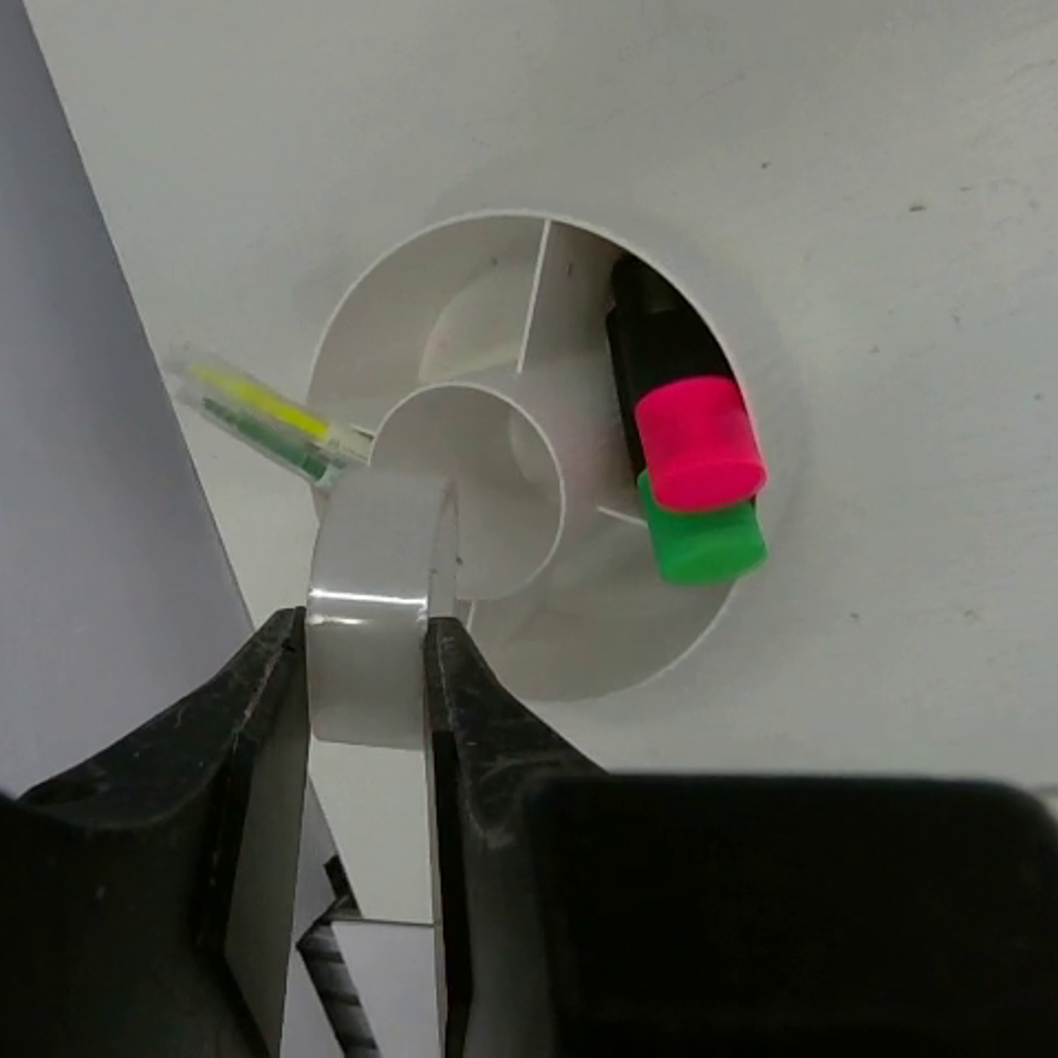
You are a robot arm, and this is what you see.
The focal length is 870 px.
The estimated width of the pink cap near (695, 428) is 25 mm.
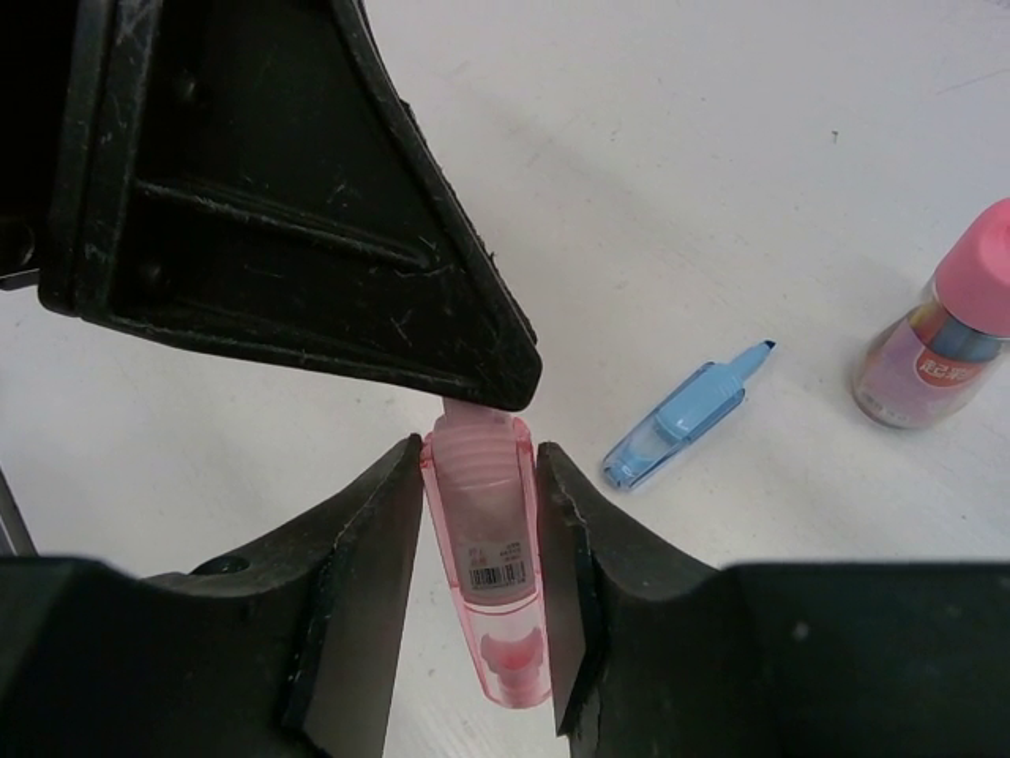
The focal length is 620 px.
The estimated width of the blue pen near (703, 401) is 25 mm.
